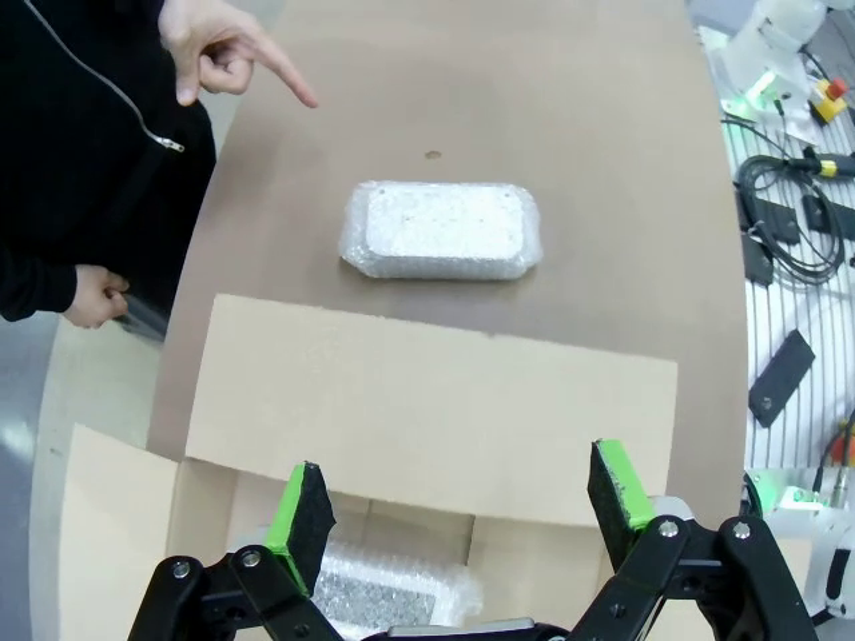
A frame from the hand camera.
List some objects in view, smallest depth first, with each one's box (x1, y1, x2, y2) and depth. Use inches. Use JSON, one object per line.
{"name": "open cardboard box", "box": [60, 296, 676, 641], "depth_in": 12.1}
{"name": "bubble wrapped package", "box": [313, 542, 482, 640], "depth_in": 13.2}
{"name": "bubble wrapped package", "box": [339, 182, 542, 280], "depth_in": 16.0}
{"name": "black rectangular plate", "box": [748, 330, 815, 427], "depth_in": 21.5}
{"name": "black rectangular plate", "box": [741, 234, 774, 287], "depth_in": 23.3}
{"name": "black rectangular plate", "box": [736, 191, 800, 244], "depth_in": 24.0}
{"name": "coiled black cable", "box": [737, 155, 846, 286], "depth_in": 25.1}

